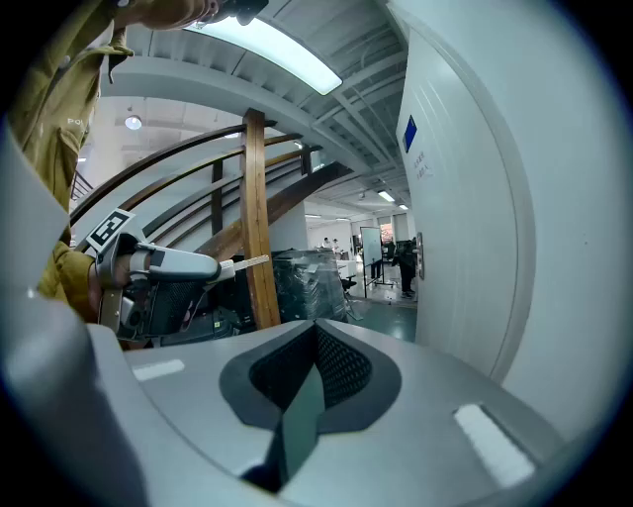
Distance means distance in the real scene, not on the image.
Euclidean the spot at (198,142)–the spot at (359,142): 2.016 meters
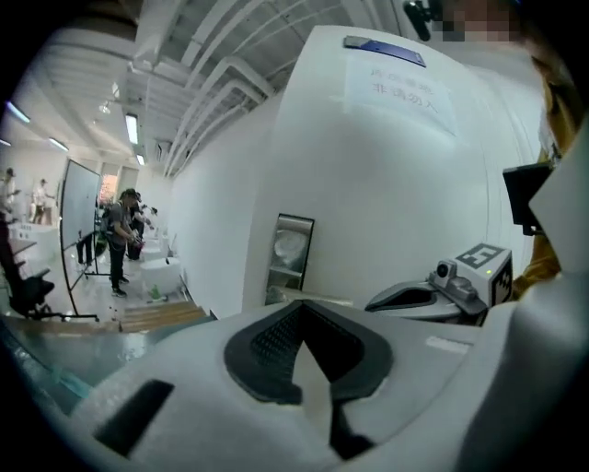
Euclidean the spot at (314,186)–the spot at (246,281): 0.241 meters
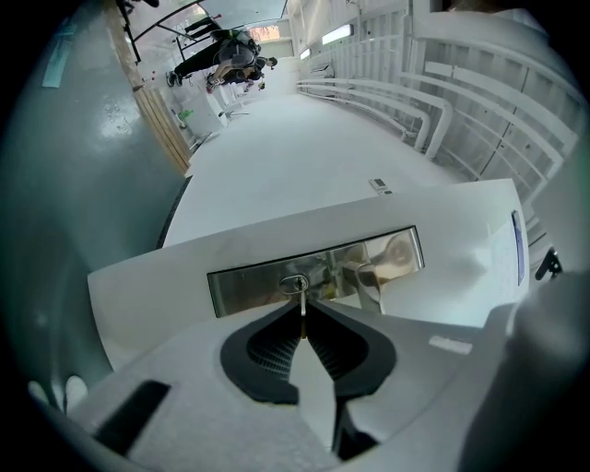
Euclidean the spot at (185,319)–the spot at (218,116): 2.547 meters
